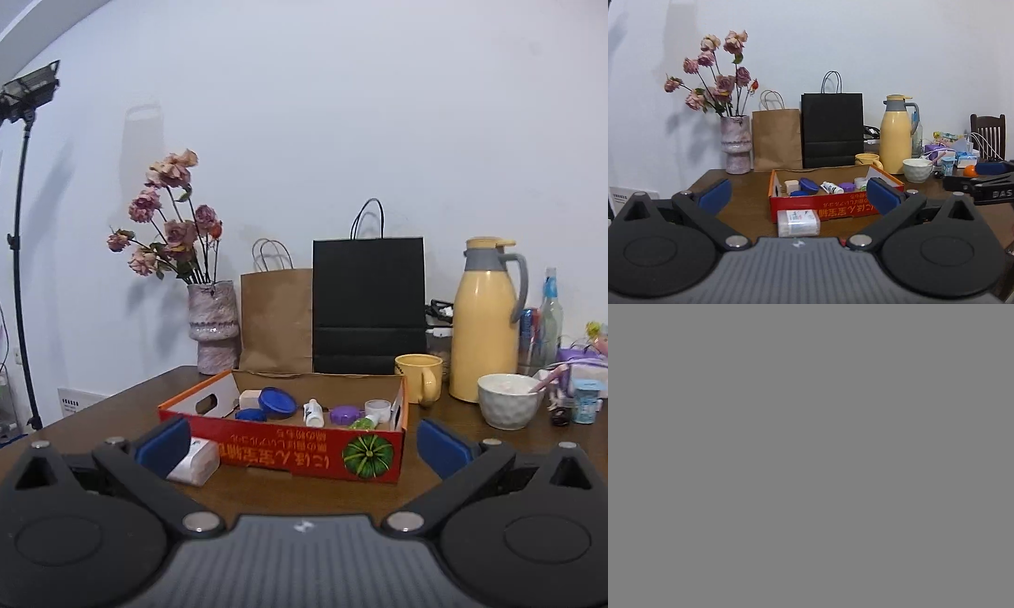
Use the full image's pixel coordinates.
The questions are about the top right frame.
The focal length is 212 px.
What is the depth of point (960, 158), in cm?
72.2
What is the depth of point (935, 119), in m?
1.020
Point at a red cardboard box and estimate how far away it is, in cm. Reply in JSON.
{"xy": [823, 204], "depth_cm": 44.5}
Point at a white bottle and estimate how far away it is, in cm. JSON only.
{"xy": [831, 187], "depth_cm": 60.6}
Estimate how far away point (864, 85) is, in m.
0.968
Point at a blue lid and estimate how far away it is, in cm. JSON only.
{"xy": [808, 185], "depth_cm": 61.2}
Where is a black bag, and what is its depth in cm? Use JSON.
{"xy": [832, 131], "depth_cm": 85.7}
